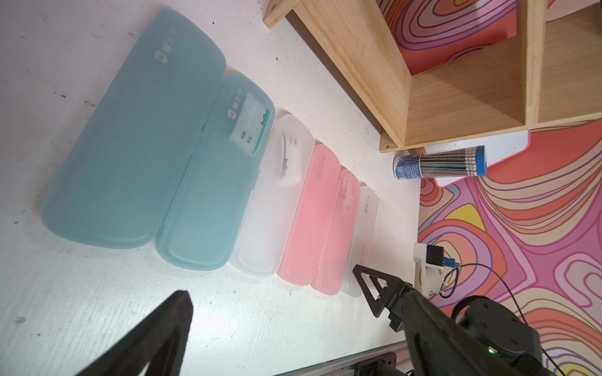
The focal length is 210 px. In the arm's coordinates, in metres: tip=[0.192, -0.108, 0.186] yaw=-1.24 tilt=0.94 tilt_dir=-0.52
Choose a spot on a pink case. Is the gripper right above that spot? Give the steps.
Pink case: at (298, 270)
Going straight down, the gripper lands at: (187, 251)
Gap right in the image ≈ 0.156 m
Gap up in the image ≈ -0.050 m
Image right, in the arm's axes = (cos(yaw), sin(yaw)) = (cos(-1.24), sin(-1.24)) = (0.325, -0.946)
Image up, in the arm's axes = (-sin(yaw), cos(yaw)) = (0.946, 0.325)
Move = gap right * image right + gap up * image up = 0.156 * (0.325, -0.946) + (-0.050) * (0.946, 0.325) = (0.003, -0.164) m
Target = tip + move = (0.192, -0.108) + (0.003, -0.164) = (0.195, -0.272) m
Length of the move = sqrt(0.003^2 + (-0.164)^2) = 0.164 m
Lined up (within 0.02 m)? 0.164 >= 0.02, so no
